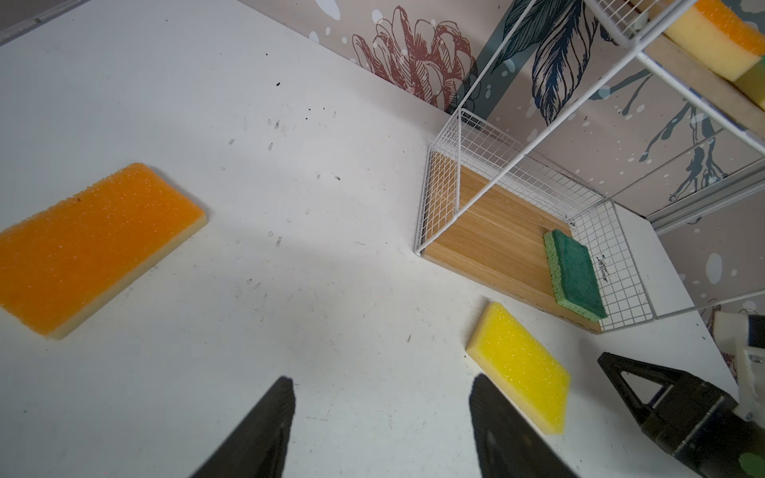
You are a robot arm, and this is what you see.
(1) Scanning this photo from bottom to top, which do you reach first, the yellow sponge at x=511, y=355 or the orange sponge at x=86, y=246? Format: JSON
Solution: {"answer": "the yellow sponge"}
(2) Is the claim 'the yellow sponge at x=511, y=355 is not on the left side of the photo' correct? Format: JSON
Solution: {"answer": "yes"}
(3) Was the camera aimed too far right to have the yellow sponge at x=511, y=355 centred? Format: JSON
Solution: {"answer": "no"}
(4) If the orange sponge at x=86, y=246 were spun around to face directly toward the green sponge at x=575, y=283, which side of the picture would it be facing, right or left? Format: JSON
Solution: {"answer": "right"}
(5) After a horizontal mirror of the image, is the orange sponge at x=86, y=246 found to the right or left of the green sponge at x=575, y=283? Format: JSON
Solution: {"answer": "right"}
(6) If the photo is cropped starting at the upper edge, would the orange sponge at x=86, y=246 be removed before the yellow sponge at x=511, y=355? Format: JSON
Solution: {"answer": "yes"}
